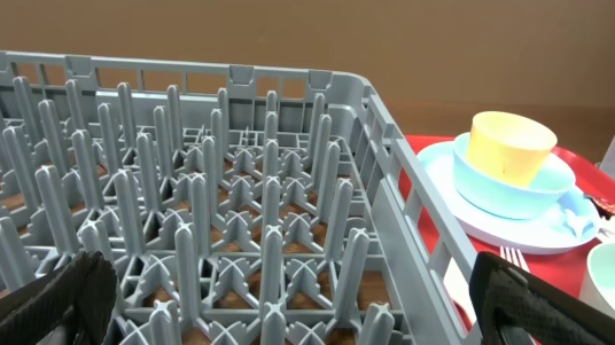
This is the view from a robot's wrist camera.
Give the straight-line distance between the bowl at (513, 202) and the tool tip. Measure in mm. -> 317 mm
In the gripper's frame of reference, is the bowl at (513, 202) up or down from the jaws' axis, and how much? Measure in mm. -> 128 mm down
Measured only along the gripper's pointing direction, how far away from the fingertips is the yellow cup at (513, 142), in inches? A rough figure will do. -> 9 in
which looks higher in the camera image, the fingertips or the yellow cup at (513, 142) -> the yellow cup at (513, 142)
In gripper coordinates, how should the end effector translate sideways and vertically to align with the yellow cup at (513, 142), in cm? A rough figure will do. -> 20 cm right; 8 cm down
